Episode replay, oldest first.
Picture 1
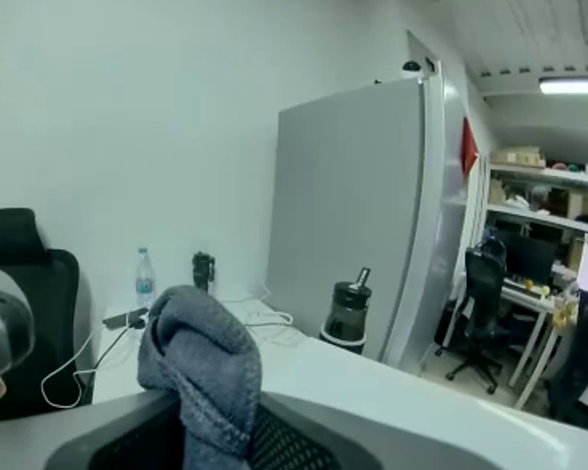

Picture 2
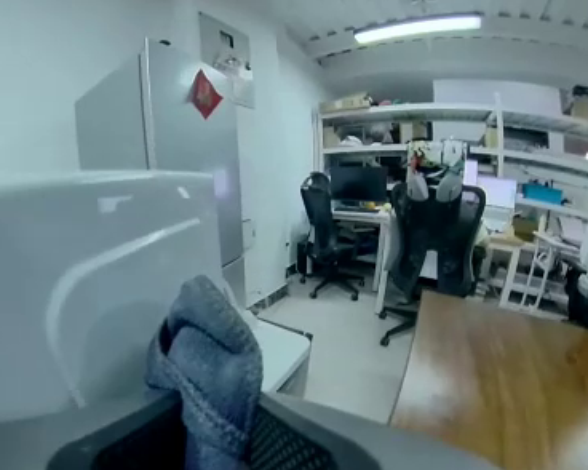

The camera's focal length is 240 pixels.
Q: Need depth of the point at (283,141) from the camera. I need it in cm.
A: In this image, the depth of the point at (283,141) is roughly 204.3 cm.
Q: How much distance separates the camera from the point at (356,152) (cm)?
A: From where the picture was taken, the point at (356,152) is about 298.3 cm away.
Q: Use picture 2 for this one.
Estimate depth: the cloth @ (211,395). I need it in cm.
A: The scene depth at the cloth @ (211,395) is 7.0 cm.
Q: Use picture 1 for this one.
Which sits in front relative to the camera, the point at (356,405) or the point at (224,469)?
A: For the point at (356,405) versus the point at (224,469), closer to the camera is the point at (224,469).
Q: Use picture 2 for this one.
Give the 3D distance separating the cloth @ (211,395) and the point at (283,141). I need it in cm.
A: Going straight from the cloth @ (211,395) to the point at (283,141) covers 214.8 cm.
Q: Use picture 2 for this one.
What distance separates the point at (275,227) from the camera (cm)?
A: From where the picture was taken, the point at (275,227) is about 203.3 cm away.
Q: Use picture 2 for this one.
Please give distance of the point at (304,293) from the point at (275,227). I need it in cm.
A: The real-world distance between the point at (304,293) and the point at (275,227) is approximately 72.5 cm.
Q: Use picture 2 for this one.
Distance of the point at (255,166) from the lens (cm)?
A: The camera's distance to the point at (255,166) comes out to 171.3 cm.
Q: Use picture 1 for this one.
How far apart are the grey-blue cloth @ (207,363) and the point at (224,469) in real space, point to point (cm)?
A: The distance of the grey-blue cloth @ (207,363) from the point at (224,469) is about 4.4 cm.
